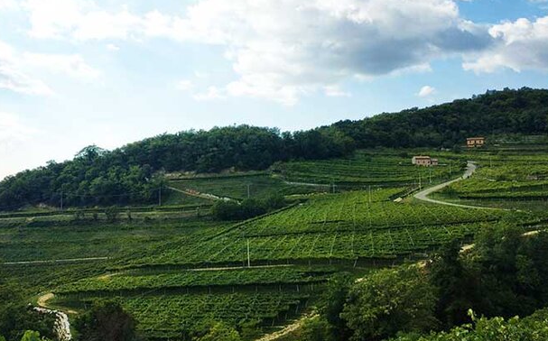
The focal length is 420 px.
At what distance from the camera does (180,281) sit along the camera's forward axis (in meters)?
40.0

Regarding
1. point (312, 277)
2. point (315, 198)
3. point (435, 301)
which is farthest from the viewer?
point (315, 198)

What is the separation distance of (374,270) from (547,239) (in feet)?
43.9

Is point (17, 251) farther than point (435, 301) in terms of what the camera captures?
Yes

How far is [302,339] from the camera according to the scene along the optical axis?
25.6 m

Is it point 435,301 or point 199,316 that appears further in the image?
point 199,316

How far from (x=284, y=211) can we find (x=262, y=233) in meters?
13.7

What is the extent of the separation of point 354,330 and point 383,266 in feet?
55.9

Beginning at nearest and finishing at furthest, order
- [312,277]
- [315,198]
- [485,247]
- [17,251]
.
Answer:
[485,247]
[312,277]
[17,251]
[315,198]

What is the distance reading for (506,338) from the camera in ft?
28.0

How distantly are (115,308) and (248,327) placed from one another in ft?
28.5

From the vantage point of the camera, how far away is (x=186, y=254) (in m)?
50.0

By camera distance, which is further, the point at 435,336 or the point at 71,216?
the point at 71,216

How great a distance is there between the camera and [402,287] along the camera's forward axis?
21.9 meters

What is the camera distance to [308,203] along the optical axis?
70.9 m

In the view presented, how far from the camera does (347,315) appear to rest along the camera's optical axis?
21.7 metres

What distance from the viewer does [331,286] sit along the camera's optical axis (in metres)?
23.6

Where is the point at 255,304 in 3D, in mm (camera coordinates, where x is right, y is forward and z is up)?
(-1407, 32788, -10316)

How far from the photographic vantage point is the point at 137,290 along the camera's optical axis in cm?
3959

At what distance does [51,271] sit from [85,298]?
14706mm

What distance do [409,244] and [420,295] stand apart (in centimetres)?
2041

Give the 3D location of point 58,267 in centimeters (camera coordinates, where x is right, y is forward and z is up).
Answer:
(-2729, 5298, -1229)

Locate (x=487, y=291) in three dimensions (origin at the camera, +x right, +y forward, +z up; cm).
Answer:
(1284, 2609, -730)
